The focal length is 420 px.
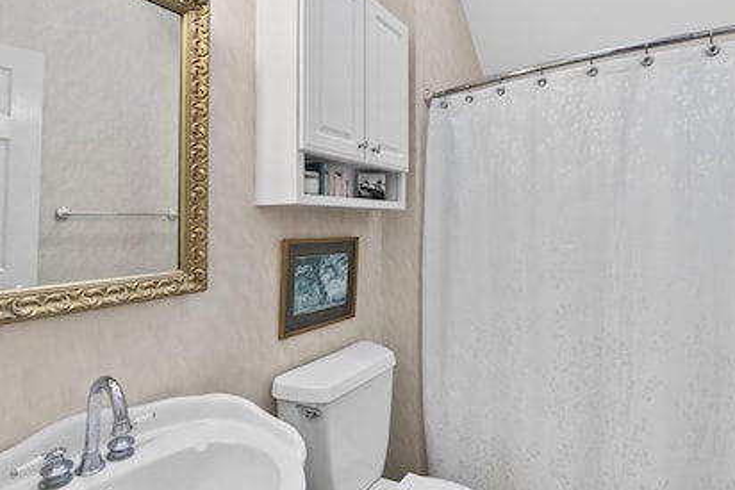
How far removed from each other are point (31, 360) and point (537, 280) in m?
1.35

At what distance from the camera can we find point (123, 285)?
94 cm

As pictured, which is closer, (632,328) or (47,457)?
(47,457)

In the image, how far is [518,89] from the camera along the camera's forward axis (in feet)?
4.64

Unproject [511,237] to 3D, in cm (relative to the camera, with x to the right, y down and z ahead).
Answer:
(52, -3, 147)

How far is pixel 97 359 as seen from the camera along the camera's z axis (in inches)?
36.3

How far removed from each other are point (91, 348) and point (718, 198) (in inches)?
63.0

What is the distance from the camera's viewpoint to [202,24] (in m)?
1.03

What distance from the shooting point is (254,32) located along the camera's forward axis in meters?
1.18

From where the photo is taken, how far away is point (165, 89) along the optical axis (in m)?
1.01

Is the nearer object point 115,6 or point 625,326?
point 115,6

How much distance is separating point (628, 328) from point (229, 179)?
125cm

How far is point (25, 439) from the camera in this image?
0.83 meters

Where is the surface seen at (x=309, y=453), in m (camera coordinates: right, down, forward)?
(-0.16, 0.59, 1.25)

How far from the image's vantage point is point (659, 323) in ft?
3.98

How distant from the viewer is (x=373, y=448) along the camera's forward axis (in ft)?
4.60

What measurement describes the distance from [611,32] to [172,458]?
83.8 inches

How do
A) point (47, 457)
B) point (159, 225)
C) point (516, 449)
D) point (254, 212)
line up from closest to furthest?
point (47, 457)
point (159, 225)
point (254, 212)
point (516, 449)

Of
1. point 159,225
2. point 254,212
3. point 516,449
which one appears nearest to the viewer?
point 159,225

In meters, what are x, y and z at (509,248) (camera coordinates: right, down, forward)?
(0.51, 0.01, 1.48)

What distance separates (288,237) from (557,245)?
0.88 m

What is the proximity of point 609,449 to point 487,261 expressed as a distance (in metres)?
0.69

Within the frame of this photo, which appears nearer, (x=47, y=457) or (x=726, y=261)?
(x=47, y=457)
